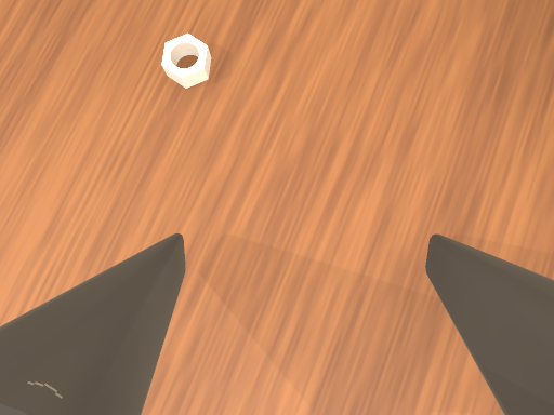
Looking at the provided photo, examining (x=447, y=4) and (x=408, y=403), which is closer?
(x=408, y=403)

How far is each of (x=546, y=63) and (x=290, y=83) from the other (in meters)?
0.08

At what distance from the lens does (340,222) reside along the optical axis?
124 mm

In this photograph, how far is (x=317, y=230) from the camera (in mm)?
123

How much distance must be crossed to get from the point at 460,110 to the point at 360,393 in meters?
0.09

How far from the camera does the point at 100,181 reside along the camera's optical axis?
12.8 centimetres

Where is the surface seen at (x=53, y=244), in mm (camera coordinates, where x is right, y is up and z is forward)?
(-64, -11, 125)

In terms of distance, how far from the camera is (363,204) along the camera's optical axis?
0.408 ft

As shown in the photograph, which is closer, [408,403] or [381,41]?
[408,403]

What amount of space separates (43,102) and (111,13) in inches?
1.42

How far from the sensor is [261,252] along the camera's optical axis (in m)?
0.12

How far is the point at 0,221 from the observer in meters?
0.13

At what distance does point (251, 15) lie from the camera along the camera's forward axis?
13.8 centimetres

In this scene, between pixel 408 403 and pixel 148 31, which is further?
pixel 148 31

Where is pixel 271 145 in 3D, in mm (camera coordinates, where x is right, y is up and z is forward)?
(-2, 19, 129)

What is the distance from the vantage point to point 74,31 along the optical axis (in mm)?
139
